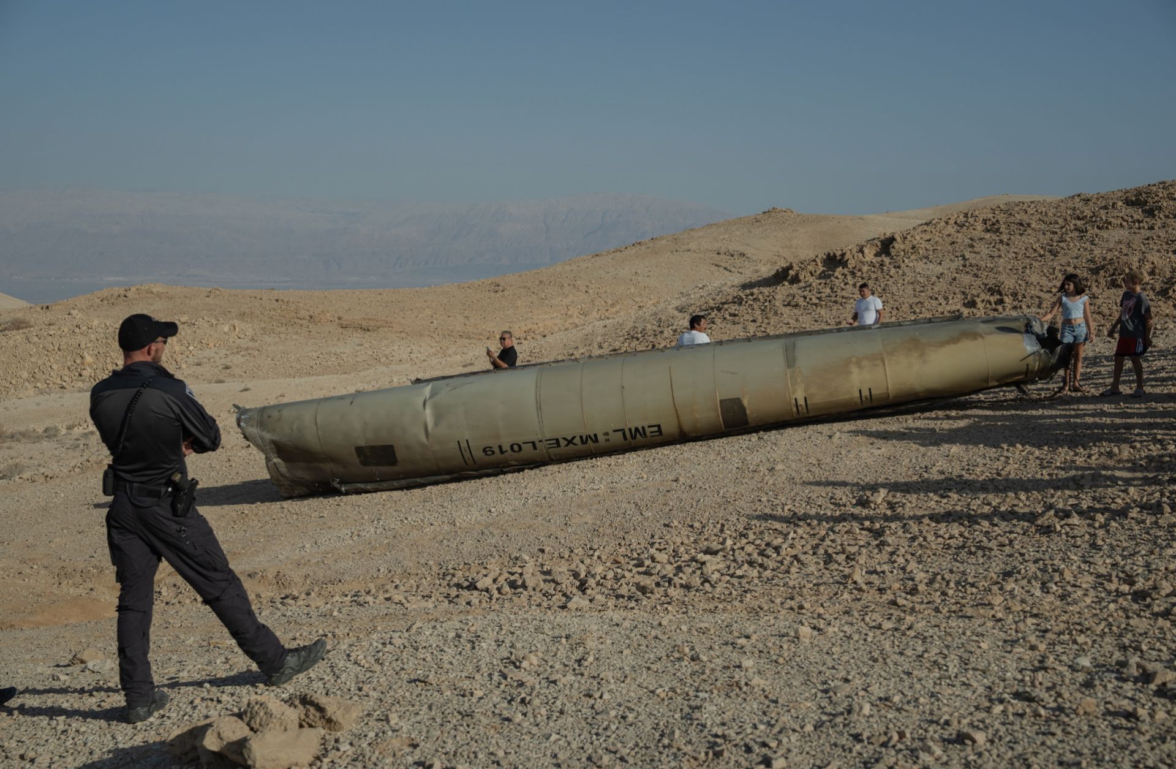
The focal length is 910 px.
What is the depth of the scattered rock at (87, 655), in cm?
620.3
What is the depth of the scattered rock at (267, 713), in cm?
448.8
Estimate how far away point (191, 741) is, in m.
4.590
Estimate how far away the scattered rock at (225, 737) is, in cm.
436.7
